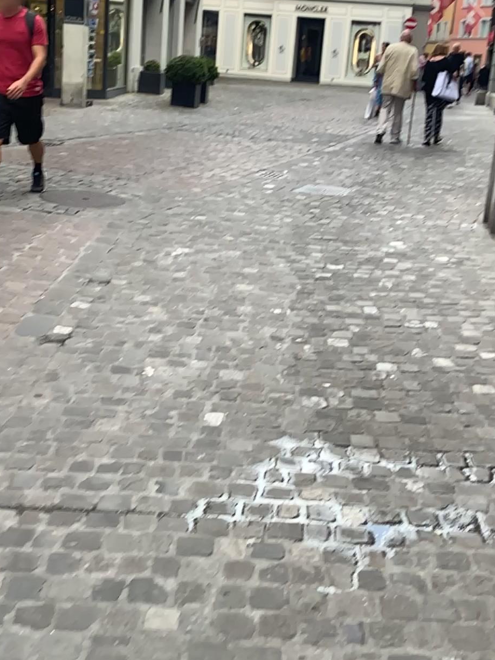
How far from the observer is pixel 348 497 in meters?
2.70

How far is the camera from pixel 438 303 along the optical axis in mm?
4648

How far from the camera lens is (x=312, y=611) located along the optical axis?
85.0 inches

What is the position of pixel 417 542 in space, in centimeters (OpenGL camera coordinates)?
(48, -60, -248)

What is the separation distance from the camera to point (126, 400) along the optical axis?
10.9ft

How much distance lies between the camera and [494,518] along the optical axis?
2620 mm

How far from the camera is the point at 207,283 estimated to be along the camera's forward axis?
4724 mm

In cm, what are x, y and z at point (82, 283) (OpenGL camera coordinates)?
(-88, 25, -458)

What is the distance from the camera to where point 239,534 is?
8.09ft

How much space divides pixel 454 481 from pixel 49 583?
4.33ft

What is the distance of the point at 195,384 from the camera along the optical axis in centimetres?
349

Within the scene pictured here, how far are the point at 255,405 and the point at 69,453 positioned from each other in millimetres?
770

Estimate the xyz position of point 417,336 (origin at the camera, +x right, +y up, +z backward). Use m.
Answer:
(0.83, -0.03, -4.20)

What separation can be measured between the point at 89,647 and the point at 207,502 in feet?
2.27

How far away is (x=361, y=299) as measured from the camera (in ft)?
15.1
